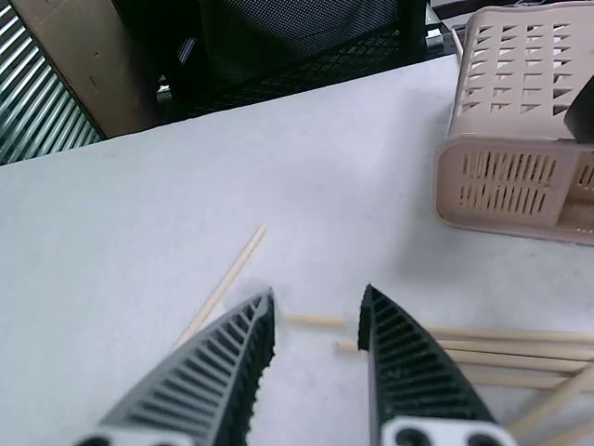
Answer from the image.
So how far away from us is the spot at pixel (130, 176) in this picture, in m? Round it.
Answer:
Estimated at 0.36 m.
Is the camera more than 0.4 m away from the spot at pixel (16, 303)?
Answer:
No
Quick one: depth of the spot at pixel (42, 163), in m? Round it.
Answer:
Approximately 0.41 m.
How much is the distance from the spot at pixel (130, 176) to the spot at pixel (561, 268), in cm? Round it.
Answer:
32 cm or so.
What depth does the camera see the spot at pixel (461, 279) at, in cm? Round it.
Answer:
Close to 23 cm.
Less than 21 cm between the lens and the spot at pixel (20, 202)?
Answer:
No
